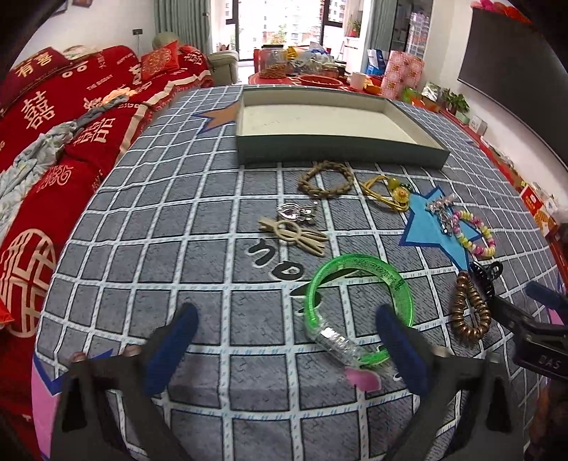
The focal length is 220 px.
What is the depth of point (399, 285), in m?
0.137
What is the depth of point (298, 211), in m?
0.183
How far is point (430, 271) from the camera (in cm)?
15.5
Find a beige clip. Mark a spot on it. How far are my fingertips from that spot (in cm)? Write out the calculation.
Where the fingertips would meet: at (286, 299), depth: about 13.1 cm
Beige clip: at (308, 239), depth: about 16.6 cm
Ahead = object depth - fingertip depth = 16.6 - 13.1 = 3.5 cm
Right of the fingertips: about 1.7 cm
Down from the fingertips: about -3.8 cm
Straight-line distance = sqrt(ahead^2 + right^2 + down^2) = sqrt(3.5^2 + 1.7^2 + (-3.8)^2) = 5.4 cm
